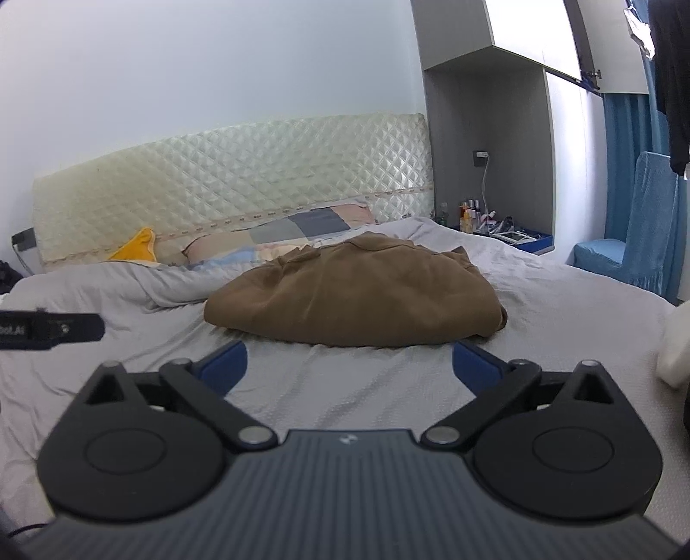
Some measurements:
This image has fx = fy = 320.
I want to know how far pixel (327,148) is from the camera.
(a) 3.694 m
(b) 1.785 m
(c) 1.241 m
(d) 2.568 m
c
Who's closer to the camera, pixel (135,59) or pixel (605,263)?
(a) pixel (605,263)
(b) pixel (135,59)
b
I need the actual distance from pixel (605,263) to pixel (352,48), not the on-screen one.
(a) 5.426 m
(b) 2.973 m
(c) 0.892 m
(d) 1.629 m
d
Does pixel (226,106) sit beyond the 0.7 m mark from the camera?
(a) Yes
(b) No
a
In this picture, how far from the camera is pixel (447,268)?
(a) 0.553 m
(b) 0.388 m
a
How far from pixel (135,59) is pixel (600,422)?
(a) 1.570 m
(b) 2.438 m
a
How much larger is the depth of pixel (352,48) than that of pixel (600,422)?
(a) 0.470 m
(b) 1.220 m
(c) 0.758 m
b
